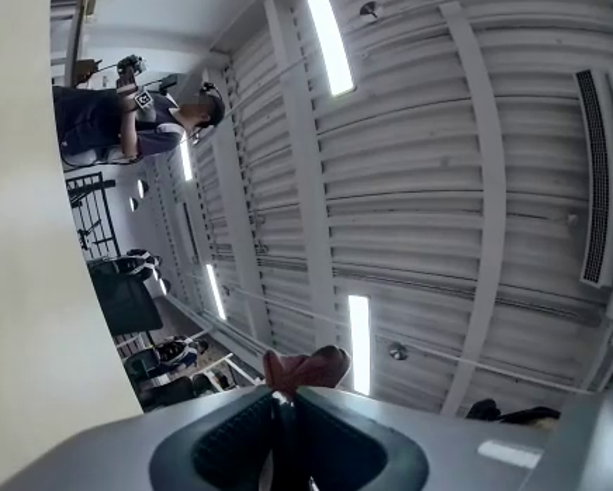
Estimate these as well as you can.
Query: Relative to the camera, is pixel (302, 305) farther off than pixel (324, 228)? Return a boolean.
Result: True
Query: Tell me the distance from the viewpoint to pixel (301, 334). Measure in meters. Roughly is fine. Tell me briefly.
Result: Approximately 3.3 meters.
Query: I need to know if pixel (210, 246) is closer than 1.8 meters to the camera. Return a boolean.
Result: False
Query: How far back from the lens is pixel (440, 405)? Measure in meters. Roughly is fine. Tell me briefly.
Result: About 1.9 meters from the camera.
